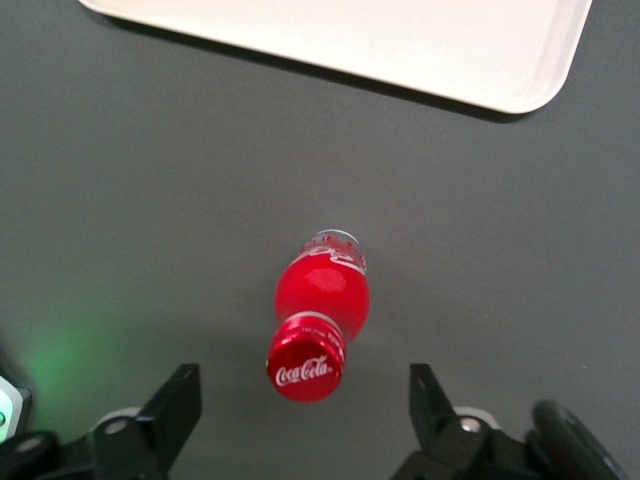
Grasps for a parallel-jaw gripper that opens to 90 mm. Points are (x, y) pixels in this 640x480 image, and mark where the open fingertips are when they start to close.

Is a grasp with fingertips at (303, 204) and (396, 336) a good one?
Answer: No

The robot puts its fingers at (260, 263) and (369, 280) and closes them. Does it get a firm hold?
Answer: No

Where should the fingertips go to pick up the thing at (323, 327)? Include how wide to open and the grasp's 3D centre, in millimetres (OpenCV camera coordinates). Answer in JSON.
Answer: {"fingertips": [[254, 321], [367, 347]], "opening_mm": 50, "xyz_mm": [-6, 40, 165]}

